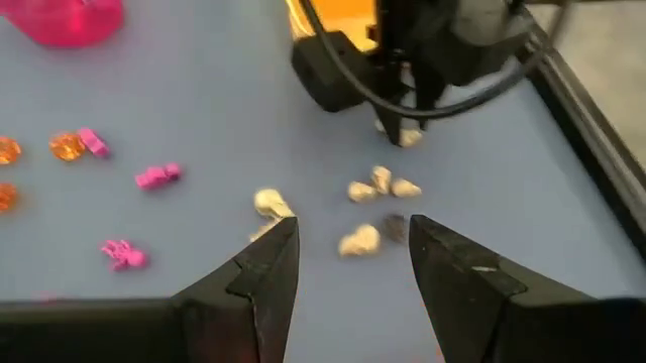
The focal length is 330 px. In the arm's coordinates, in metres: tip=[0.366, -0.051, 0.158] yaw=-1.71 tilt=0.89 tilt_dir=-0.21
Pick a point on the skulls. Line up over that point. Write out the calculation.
Skulls: at (379, 187)
Where the gripper would land: (317, 310)
Offset right in the image ≈ 0.053 m
Offset up in the image ≈ 0.102 m
Image right, in the arm's axes = (cos(yaw), sin(yaw)) = (cos(-1.71), sin(-1.71)) = (-0.139, -0.990)
Image up, in the arm's axes = (-sin(yaw), cos(yaw)) = (0.990, -0.139)
Move = offset right × image right + offset up × image up = 0.053 × (-0.139, -0.990) + 0.102 × (0.990, -0.139) = (0.094, -0.067) m
Target = tip + move = (0.366, -0.051) + (0.094, -0.067) = (0.460, -0.118) m
Distance to move = √(0.094² + (-0.067)²) = 0.115 m
Lined up already (within 0.02 m)? 0.115 ≥ 0.02, so no
